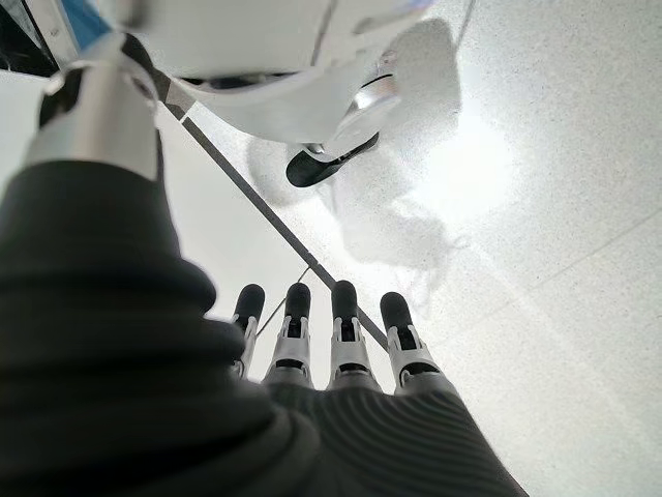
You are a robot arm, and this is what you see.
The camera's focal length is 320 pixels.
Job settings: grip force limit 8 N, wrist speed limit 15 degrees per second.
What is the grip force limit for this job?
The grip force limit is 8 N.
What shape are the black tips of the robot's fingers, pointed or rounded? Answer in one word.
Rounded
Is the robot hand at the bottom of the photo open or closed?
The hand is open, with its fingers extended.
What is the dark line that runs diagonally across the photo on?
On the pale floor
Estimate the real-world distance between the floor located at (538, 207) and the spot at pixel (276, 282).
Approximately 47.0 centimeters
